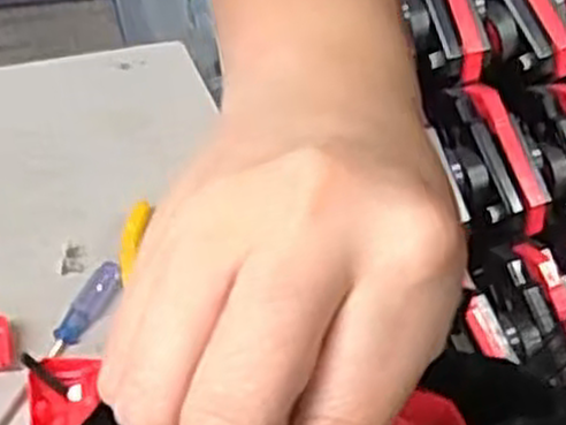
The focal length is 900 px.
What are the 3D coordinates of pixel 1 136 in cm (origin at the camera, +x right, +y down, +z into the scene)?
(-17.1, -4.6, 57.2)

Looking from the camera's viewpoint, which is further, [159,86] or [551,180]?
[551,180]

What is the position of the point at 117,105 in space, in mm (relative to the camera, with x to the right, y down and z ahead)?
(-107, -69, 602)

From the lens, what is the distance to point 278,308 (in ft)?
0.546

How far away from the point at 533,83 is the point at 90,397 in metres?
0.541

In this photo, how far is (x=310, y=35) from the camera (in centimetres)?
25.0

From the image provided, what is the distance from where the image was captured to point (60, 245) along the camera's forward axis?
1.653ft

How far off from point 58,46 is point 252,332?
2.064 meters

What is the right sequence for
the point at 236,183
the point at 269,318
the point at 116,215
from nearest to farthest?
the point at 269,318, the point at 236,183, the point at 116,215

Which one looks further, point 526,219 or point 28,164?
point 526,219

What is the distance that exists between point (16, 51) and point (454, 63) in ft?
4.972

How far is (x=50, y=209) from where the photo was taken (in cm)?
52.5

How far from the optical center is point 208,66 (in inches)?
27.13

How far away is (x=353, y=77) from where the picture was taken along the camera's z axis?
0.234 m

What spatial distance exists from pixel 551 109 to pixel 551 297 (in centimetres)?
17.9

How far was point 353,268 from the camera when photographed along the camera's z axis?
0.561ft

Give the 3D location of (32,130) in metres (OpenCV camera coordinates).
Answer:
(-0.154, -0.050, 0.576)

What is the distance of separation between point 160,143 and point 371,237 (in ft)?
1.353

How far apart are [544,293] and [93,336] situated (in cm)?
42.1

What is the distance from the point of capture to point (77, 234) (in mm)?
510

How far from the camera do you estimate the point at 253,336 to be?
16.5 centimetres

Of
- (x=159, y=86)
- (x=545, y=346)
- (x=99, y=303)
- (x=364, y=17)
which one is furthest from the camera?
(x=545, y=346)

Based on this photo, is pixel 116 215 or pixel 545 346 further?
pixel 545 346
